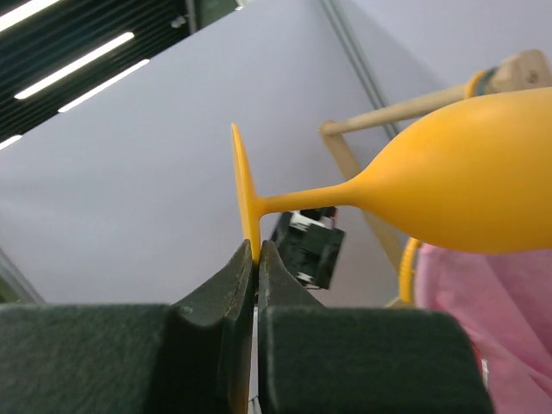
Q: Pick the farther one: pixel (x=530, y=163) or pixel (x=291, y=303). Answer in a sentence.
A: It would be pixel (x=530, y=163).
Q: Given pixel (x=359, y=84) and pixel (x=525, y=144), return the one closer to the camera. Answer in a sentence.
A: Pixel (x=525, y=144) is in front.
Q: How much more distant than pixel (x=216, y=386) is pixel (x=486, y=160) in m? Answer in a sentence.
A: It's 0.053 m farther away.
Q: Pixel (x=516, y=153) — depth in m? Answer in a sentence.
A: The camera is 0.110 m from pixel (x=516, y=153).
